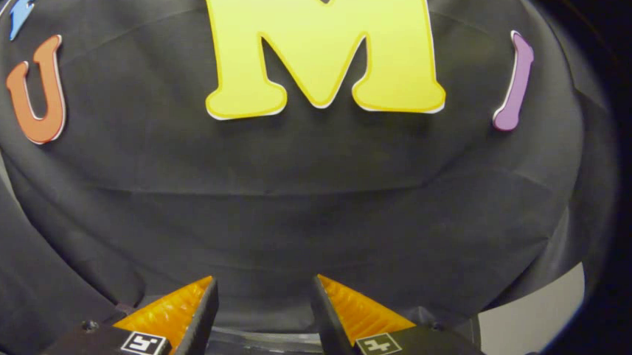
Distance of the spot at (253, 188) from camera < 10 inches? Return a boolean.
false
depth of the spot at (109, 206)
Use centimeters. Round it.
about 41 centimeters
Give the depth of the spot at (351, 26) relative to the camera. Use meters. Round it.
about 0.26 meters
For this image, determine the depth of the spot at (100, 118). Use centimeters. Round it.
about 29 centimeters
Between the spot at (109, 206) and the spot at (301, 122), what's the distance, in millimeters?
about 502 millimeters
